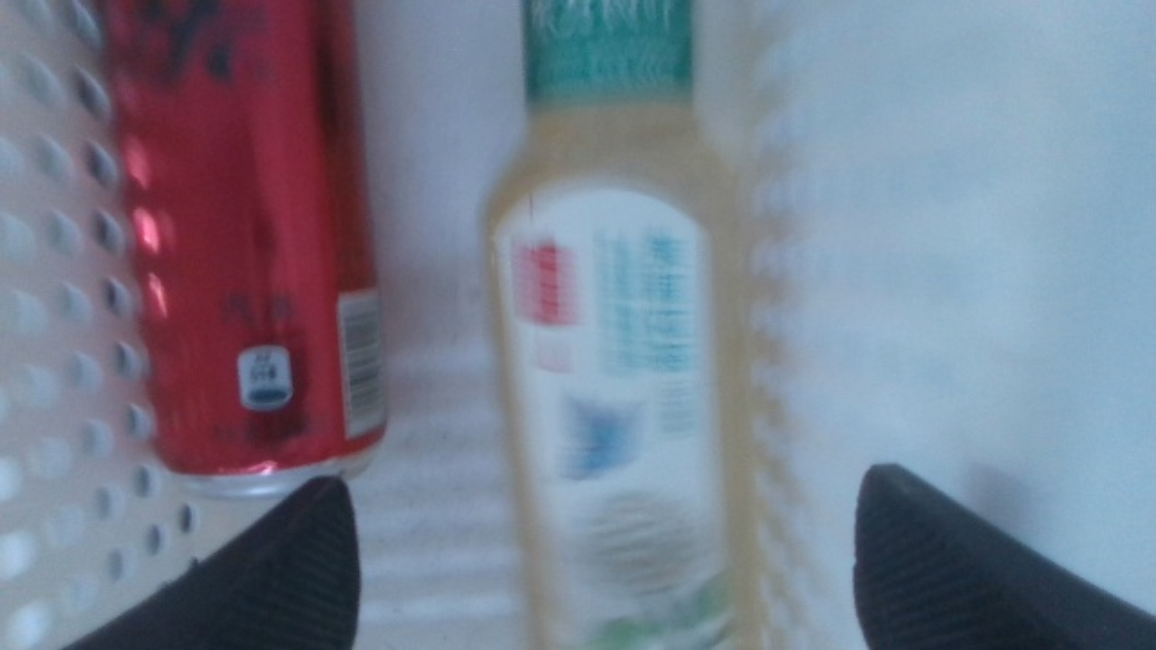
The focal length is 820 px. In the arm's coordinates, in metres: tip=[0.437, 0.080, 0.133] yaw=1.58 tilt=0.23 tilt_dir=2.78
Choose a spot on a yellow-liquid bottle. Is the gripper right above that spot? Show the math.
Yellow-liquid bottle: at (615, 343)
Going straight down, the gripper lands at: (577, 437)
Error right in the picture: about 0.008 m
Error up in the picture: about 0.020 m
Picture right, in the arm's axes = (cos(yaw), sin(yaw)) = (cos(1.58), sin(1.58)) = (-0.009, 1.000)
Picture up, in the arm's axes = (-sin(yaw), cos(yaw)) = (-1.000, -0.009)
Move = error right * picture right + error up * picture up = 0.008 * (-0.009, 1.000) + 0.020 * (-1.000, -0.009) = (-0.020, 0.008) m
Goal = tip + move = (0.437, 0.080) + (-0.020, 0.008) = (0.417, 0.088) m
Distance to move = sqrt((-0.020)^2 + 0.008^2) = 0.022 m
Lined up (within 0.02 m)? 0.022 >= 0.02, so no
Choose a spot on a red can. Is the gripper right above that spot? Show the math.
Red can: at (244, 237)
Going straight down, the gripper lands at: (577, 437)
Error right in the picture: about -0.068 m
Error up in the picture: about 0.044 m
Picture right, in the arm's axes = (cos(yaw), sin(yaw)) = (cos(1.58), sin(1.58)) = (-0.009, 1.000)
Picture up, in the arm's axes = (-sin(yaw), cos(yaw)) = (-1.000, -0.009)
Move = error right * picture right + error up * picture up = -0.068 * (-0.009, 1.000) + 0.044 * (-1.000, -0.009) = (-0.043, -0.068) m
Goal = tip + move = (0.437, 0.080) + (-0.043, -0.068) = (0.394, 0.012) m
Distance to move = sqrt((-0.043)^2 + (-0.068)^2) = 0.080 m
Lined up (within 0.02 m)? 0.080 >= 0.02, so no
